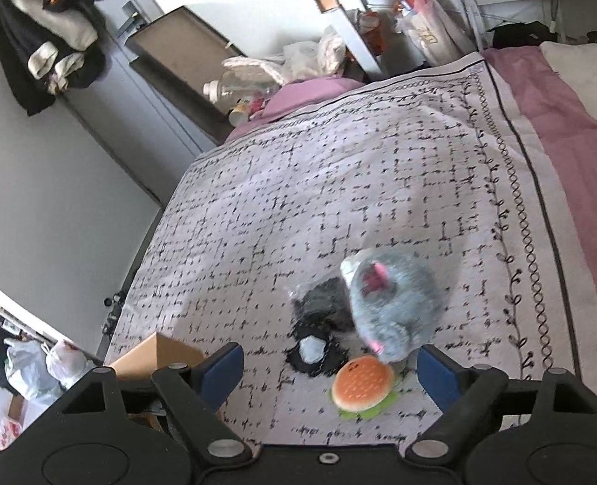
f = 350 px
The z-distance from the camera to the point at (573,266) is 26.0cm.
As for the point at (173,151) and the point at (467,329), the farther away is the point at (173,151).
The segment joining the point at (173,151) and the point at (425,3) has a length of 124.9cm.
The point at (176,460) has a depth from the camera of 4.9cm.
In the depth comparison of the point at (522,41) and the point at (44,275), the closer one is the point at (522,41).
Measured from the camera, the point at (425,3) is 73.9cm away.
